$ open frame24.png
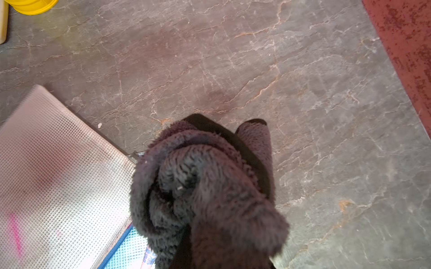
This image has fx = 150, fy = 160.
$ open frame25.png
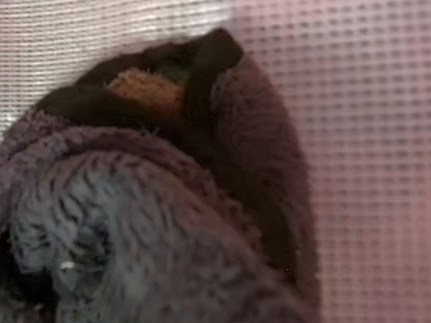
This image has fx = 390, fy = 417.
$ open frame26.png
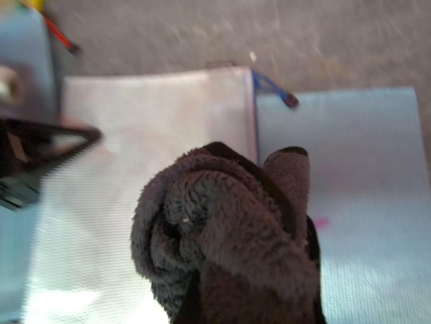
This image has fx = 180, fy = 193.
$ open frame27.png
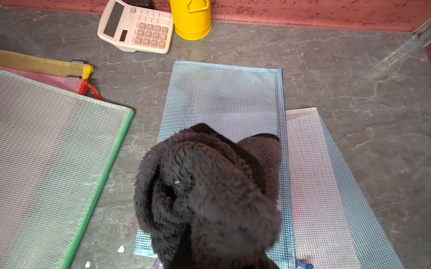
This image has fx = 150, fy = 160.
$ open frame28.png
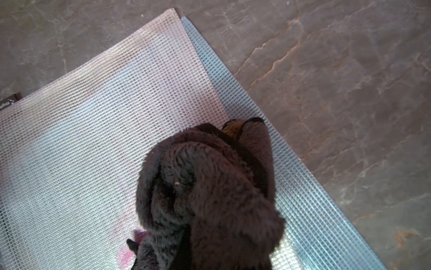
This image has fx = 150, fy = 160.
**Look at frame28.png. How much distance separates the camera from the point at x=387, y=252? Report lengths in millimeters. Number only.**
128

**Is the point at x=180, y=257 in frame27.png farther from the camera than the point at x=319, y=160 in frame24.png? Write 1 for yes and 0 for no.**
0

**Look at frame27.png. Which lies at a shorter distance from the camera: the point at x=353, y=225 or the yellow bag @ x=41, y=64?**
point at x=353, y=225

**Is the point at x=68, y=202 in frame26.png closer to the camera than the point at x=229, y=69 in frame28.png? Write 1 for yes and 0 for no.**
0

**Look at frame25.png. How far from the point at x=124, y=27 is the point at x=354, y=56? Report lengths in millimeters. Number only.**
61

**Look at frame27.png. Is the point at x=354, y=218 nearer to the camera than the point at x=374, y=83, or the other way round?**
point at x=354, y=218

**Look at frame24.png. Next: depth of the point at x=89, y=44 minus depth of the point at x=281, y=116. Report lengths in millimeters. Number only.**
36

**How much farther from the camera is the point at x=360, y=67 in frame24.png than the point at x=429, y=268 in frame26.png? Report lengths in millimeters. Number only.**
57

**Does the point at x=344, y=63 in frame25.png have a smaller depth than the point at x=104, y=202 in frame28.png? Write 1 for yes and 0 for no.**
1

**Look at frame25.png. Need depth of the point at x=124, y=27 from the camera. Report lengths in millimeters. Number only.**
107

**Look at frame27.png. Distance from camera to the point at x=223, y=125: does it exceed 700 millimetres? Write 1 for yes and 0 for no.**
0

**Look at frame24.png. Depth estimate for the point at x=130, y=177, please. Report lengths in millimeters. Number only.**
209

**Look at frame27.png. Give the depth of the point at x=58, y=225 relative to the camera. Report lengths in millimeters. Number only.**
240

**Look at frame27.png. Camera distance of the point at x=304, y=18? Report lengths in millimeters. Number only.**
392

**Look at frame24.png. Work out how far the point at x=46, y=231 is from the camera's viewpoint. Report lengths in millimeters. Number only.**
198

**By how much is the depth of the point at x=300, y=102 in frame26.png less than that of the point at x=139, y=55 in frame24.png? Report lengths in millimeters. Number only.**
33

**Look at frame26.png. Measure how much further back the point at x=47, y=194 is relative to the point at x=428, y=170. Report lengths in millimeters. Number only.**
45

